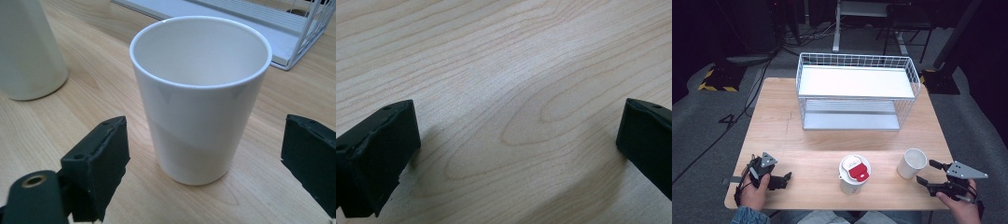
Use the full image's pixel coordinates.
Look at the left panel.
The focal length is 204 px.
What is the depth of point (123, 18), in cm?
37.9
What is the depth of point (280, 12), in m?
0.36
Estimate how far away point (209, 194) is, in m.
0.15
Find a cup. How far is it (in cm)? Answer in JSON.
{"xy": [200, 93], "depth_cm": 8.4}
